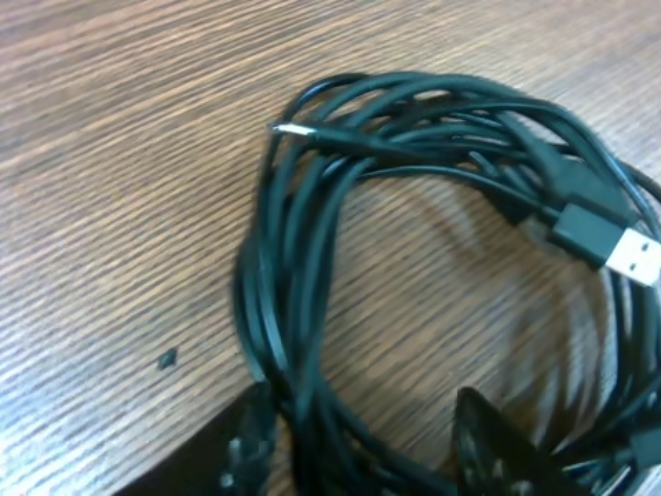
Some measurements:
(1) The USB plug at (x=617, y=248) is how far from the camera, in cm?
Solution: 10.3 cm
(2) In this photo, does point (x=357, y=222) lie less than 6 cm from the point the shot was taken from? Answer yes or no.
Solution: no
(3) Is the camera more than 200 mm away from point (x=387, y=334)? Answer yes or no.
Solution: no
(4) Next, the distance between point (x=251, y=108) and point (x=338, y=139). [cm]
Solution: 3.4 cm
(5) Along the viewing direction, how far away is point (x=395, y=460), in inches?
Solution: 4.0 in
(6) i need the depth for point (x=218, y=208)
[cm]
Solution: 12.5 cm
